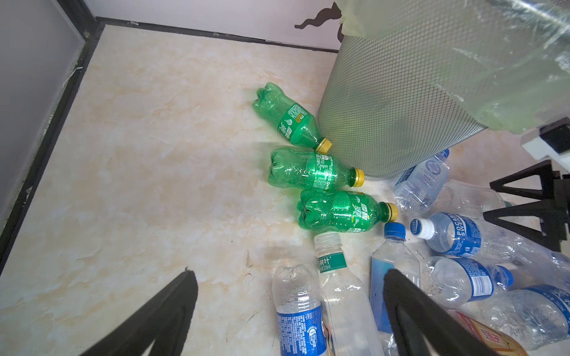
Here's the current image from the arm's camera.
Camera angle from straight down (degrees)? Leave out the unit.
25
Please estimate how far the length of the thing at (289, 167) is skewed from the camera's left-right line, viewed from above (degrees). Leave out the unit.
4
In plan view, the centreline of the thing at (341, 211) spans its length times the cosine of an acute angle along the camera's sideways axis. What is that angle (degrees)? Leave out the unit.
0
